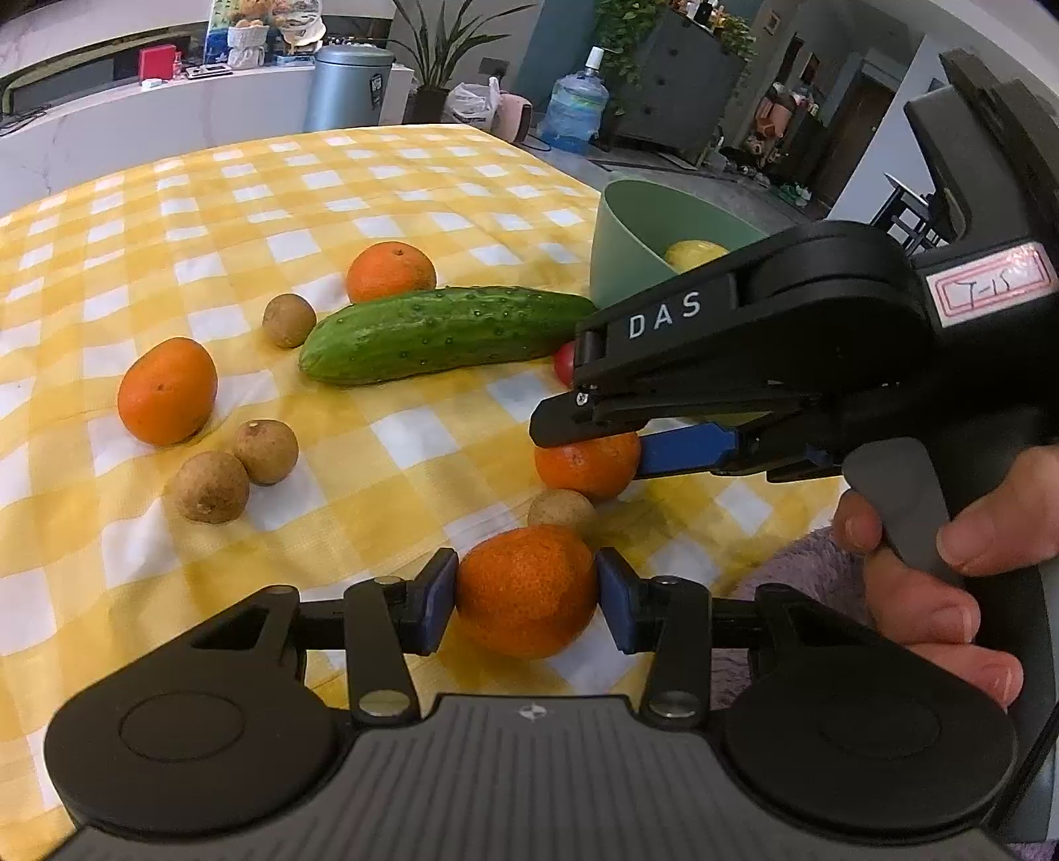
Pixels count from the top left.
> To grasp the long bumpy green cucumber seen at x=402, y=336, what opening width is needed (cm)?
Somewhere near 3.8 cm.
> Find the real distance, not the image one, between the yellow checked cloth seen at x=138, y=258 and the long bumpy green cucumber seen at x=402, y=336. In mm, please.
I'd say 207 mm.
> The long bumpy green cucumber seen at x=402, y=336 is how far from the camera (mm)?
The camera is 208 mm from the long bumpy green cucumber seen at x=402, y=336.
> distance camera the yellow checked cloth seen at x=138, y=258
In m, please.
Looks like 0.224 m.
